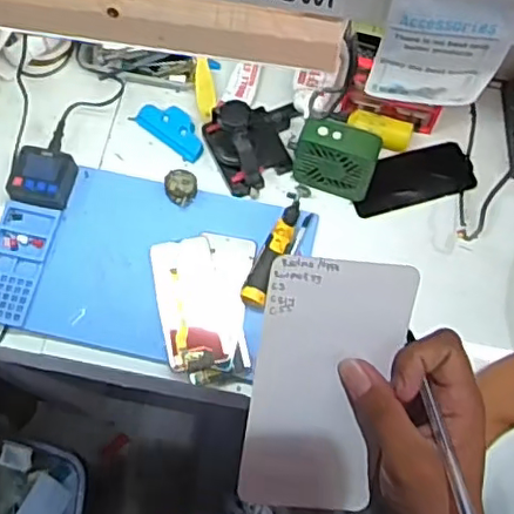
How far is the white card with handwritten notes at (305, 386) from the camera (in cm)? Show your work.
Edges: (347, 259), (305, 508)
Real size ≈ 15.3 cm
Size in the image = sqrt((347 - 305)^2 + (508 - 259)^2) = 253 px
Focal length ≈ 680 px
Depth = focal length * real size / size in the image = 680 * 15.3 / 253 = 41.1 cm
